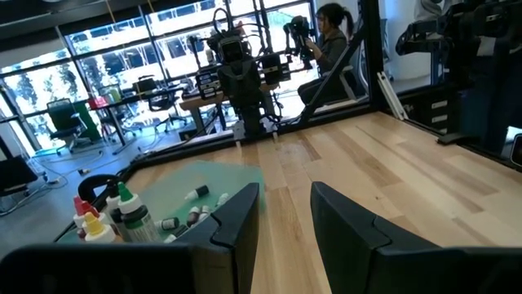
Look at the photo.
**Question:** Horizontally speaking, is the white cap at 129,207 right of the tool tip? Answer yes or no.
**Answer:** no

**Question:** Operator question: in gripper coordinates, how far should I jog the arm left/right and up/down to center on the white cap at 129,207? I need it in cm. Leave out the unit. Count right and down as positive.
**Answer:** [-19, 13]

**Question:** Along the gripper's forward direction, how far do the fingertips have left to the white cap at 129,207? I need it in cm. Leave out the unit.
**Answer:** 20

